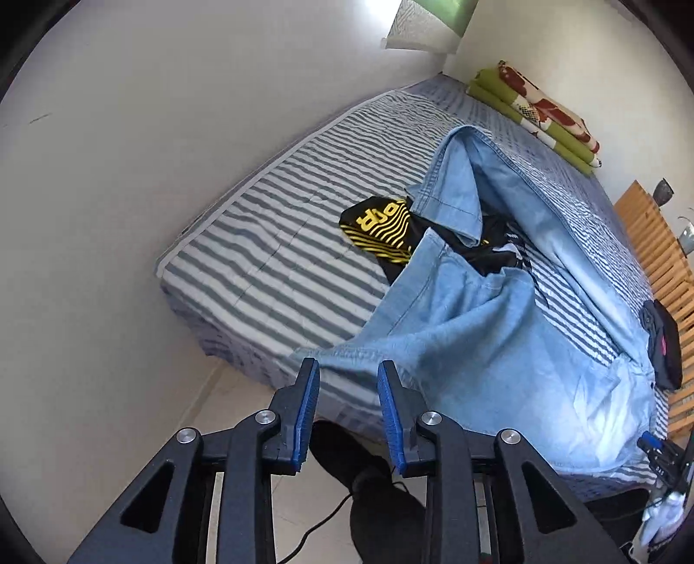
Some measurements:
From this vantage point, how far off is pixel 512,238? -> ~385 mm
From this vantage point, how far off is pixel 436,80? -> ~1030 mm
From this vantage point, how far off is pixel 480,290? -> ~296 mm
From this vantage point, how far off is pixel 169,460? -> ~52 mm
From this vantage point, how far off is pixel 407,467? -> ~63 mm
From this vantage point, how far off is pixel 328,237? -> ~359 mm
